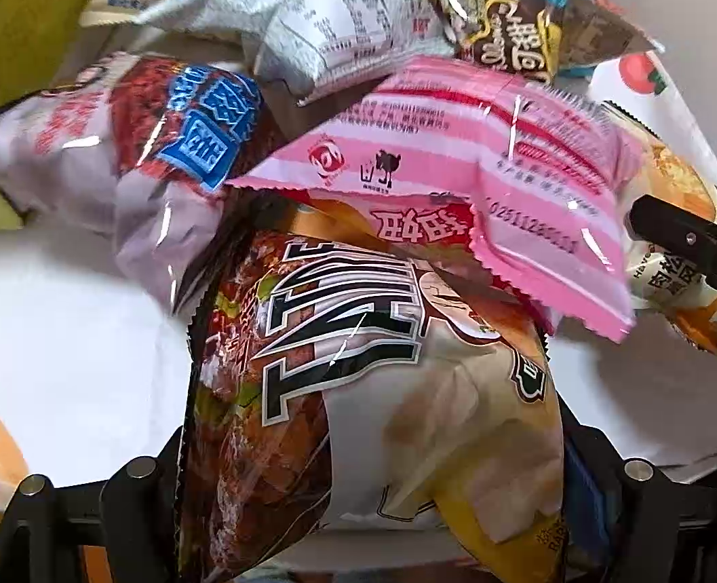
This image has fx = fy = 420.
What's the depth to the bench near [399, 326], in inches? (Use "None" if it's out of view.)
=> None
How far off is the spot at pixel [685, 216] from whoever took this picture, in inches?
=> 4.5 inches
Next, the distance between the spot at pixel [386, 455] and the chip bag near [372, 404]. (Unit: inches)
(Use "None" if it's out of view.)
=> 0.4 inches
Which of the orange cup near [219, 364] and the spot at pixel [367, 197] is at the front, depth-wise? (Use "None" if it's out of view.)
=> None
